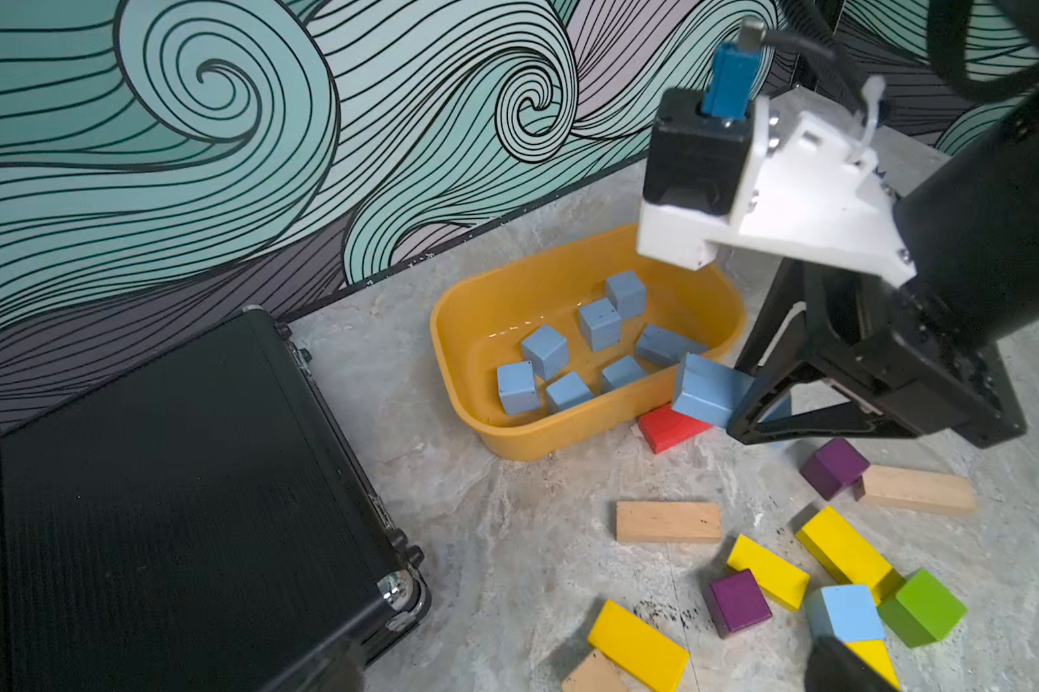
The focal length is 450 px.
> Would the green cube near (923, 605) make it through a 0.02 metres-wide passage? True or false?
False
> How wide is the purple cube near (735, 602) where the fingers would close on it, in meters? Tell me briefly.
Close to 0.035 metres.
